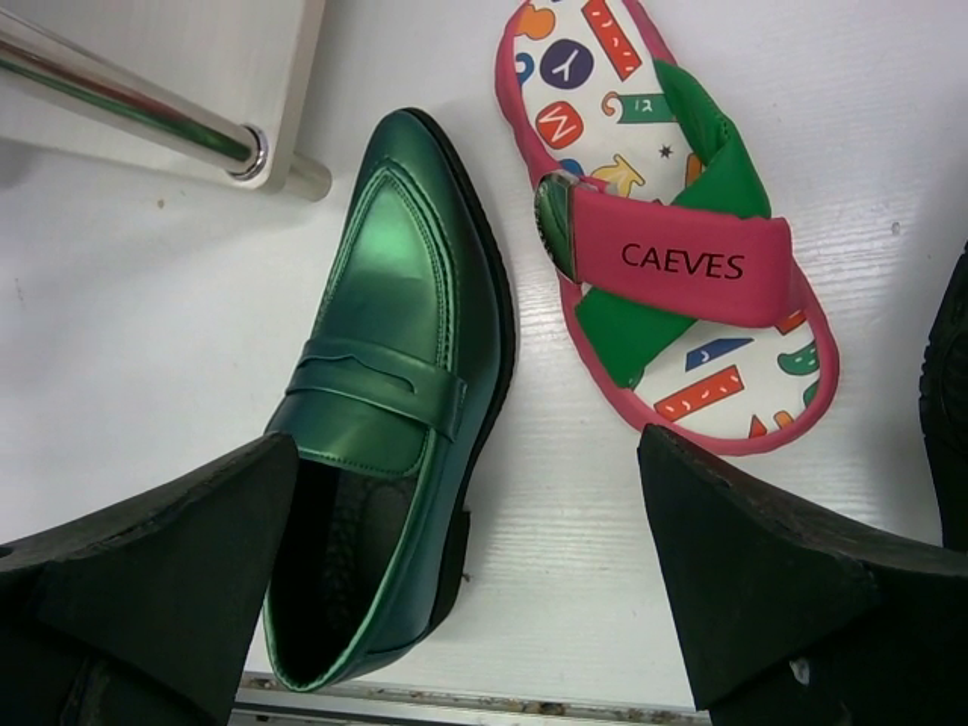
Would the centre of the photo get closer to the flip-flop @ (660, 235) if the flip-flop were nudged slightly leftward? yes
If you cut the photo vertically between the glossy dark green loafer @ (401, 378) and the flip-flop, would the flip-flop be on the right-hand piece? yes
